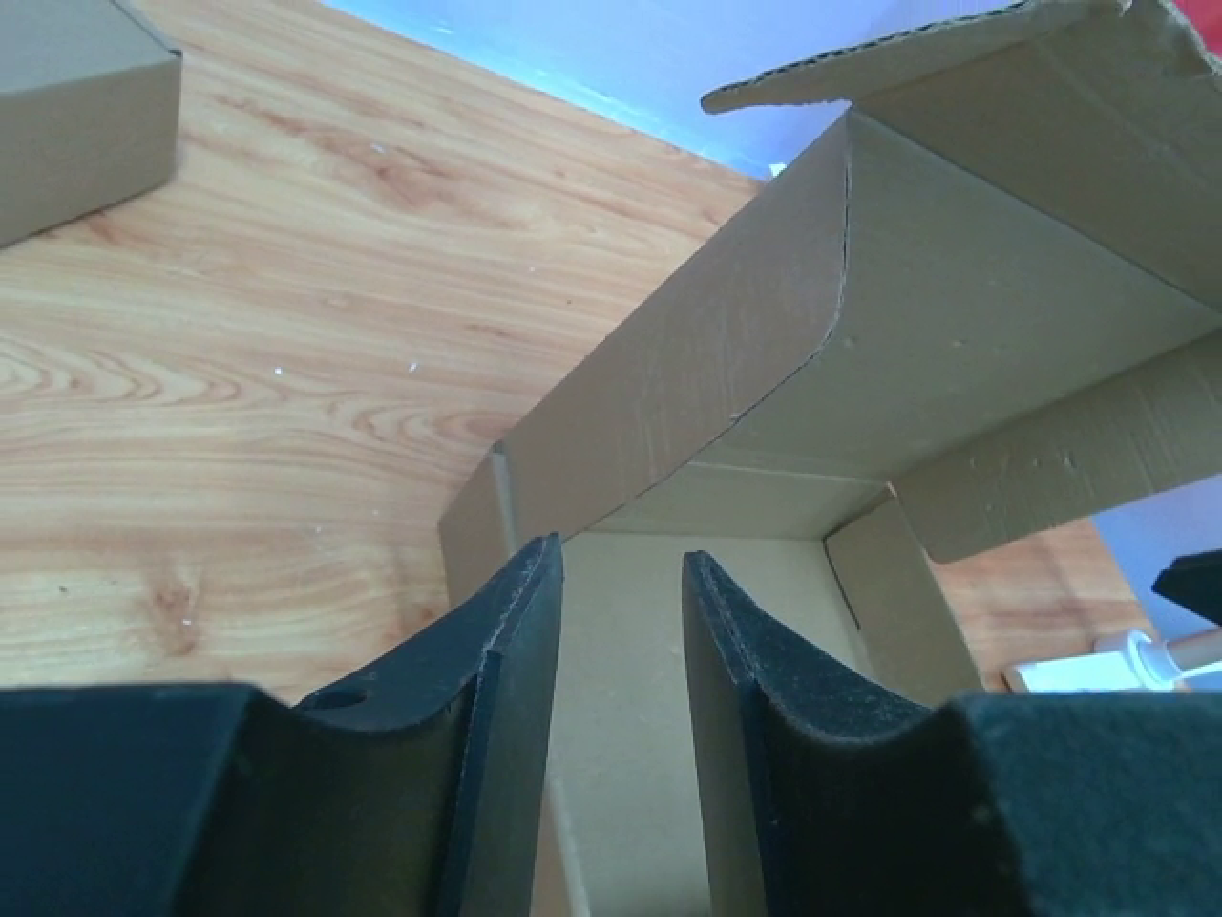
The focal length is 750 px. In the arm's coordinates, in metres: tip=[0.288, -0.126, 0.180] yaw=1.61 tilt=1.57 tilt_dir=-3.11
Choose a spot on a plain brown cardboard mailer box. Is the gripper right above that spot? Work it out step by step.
Plain brown cardboard mailer box: pixel (90, 77)
Spot straight below the gripper: (369, 776)
Offset right in the image ≈ -0.177 m
Offset up in the image ≈ 0.203 m
Image right, in the arm's axes = (cos(yaw), sin(yaw)) = (cos(1.61), sin(1.61)) = (-0.039, 0.999)
Image up, in the arm's axes = (-sin(yaw), cos(yaw)) = (-0.999, -0.039)
Move = offset right × image right + offset up × image up = -0.177 × (-0.039, 0.999) + 0.203 × (-0.999, -0.039) = (-0.196, -0.185) m
Goal = tip + move = (0.288, -0.126) + (-0.196, -0.185) = (0.092, -0.311) m
Length of the move = √((-0.196)² + (-0.185)²) = 0.270 m
Lined up (within 0.02 m)? 0.270 ≥ 0.02, so no
